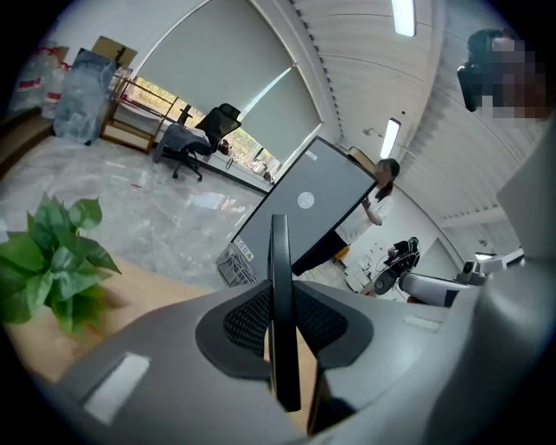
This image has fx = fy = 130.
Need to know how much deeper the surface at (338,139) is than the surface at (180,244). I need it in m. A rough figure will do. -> 2.7
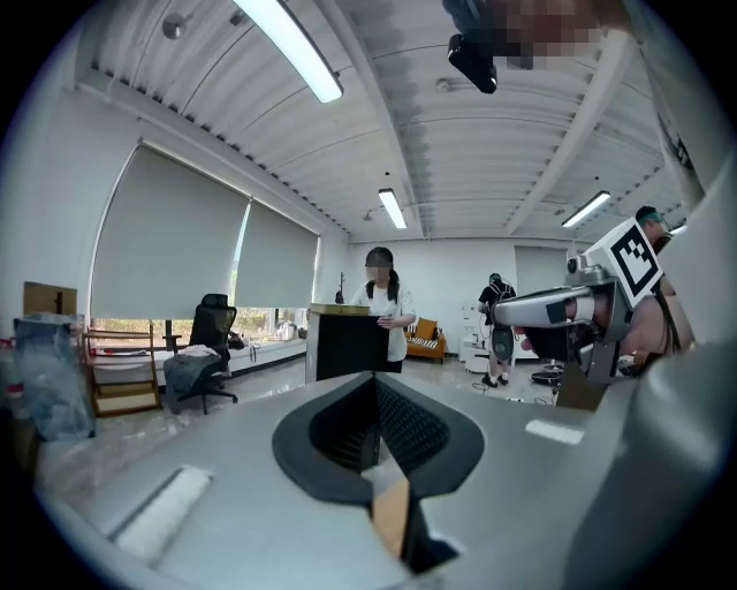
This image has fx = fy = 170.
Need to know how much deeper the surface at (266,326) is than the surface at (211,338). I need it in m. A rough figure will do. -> 1.1
